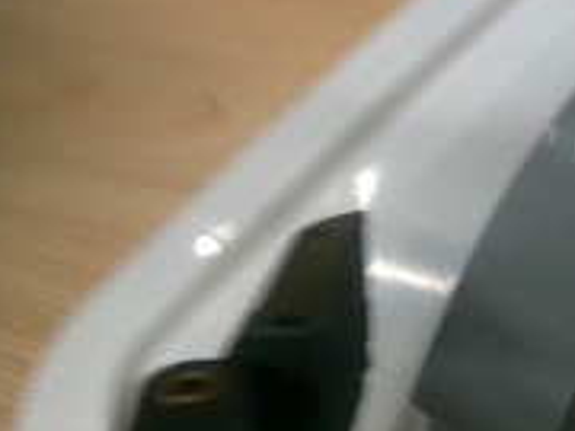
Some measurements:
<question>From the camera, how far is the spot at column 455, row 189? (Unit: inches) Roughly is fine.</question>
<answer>5 inches</answer>
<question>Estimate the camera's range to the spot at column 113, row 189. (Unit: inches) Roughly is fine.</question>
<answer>7 inches</answer>
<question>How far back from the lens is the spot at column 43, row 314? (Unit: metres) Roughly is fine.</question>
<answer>0.17 metres</answer>
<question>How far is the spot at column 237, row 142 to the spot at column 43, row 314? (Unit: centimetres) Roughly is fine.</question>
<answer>6 centimetres</answer>
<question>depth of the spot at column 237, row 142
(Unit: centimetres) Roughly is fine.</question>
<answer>17 centimetres</answer>
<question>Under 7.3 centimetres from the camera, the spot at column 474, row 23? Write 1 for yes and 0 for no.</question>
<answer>0</answer>
